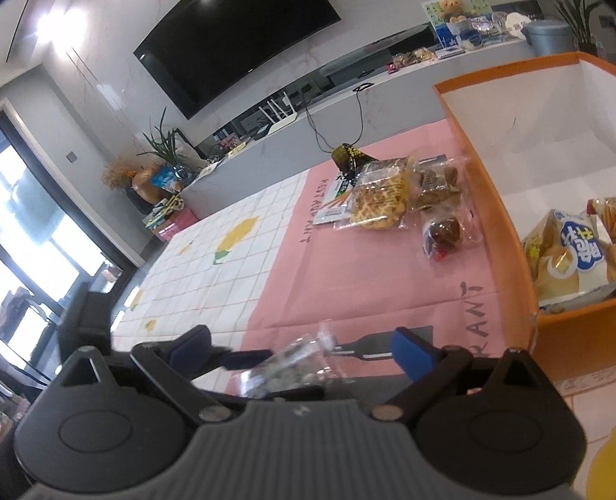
Tell me the distance from the viewpoint to the spot at (142, 247). Report lengths in cm.
=> approximately 274.6cm
From the camera, how far is the spot at (391, 283)? Report lengths in cm.
=> approximately 27.6cm
Distance of the spot at (178, 48) relative to the spot at (391, 283)? Report lengths in cm.
=> approximately 198.9cm
From the camera, how far is the spot at (530, 123)? Report lengths in cm.
=> approximately 25.7cm
Is the distance from the camera to the spot at (178, 48) smaller than the distance from the camera to the spot at (518, 109)? Reply YES or NO.
=> NO
